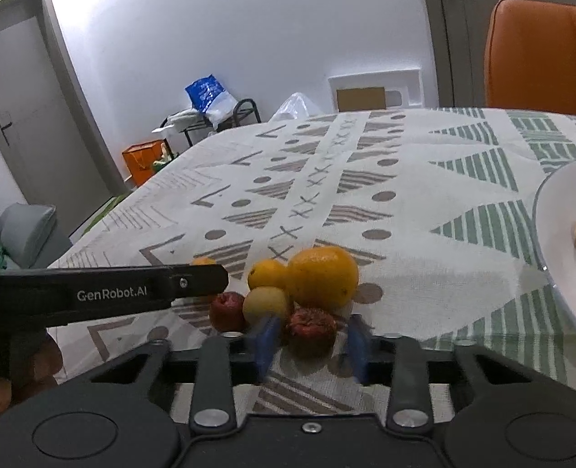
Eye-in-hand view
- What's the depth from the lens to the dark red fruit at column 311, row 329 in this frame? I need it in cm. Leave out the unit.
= 15.7
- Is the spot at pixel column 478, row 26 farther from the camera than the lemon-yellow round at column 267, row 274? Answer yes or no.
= Yes.
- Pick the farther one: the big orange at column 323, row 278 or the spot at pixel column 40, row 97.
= spot at pixel column 40, row 97
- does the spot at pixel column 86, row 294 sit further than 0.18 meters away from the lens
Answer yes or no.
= No.
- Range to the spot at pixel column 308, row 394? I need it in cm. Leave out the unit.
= 14.6
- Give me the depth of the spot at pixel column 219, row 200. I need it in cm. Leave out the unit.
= 32.1
